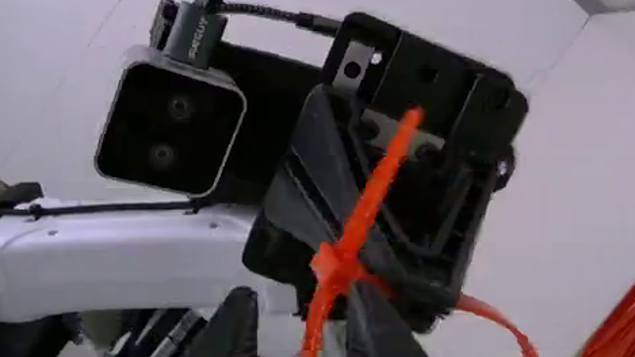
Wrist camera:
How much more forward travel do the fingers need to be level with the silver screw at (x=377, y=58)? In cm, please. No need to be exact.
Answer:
~11 cm.
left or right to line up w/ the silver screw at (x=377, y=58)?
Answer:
Right.
